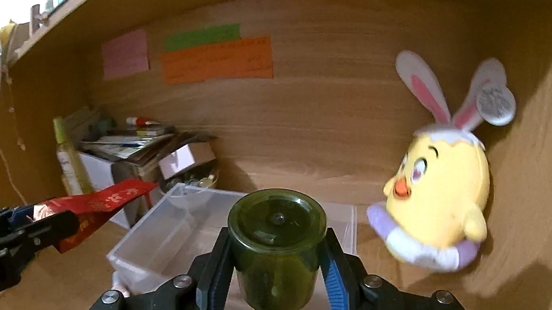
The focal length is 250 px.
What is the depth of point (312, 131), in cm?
37.7
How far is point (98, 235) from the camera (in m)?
0.359
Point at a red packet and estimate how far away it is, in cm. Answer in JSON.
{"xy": [94, 207], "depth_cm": 16.4}
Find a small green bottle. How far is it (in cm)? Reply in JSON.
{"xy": [276, 227], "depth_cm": 10.5}
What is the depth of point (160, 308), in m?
0.059
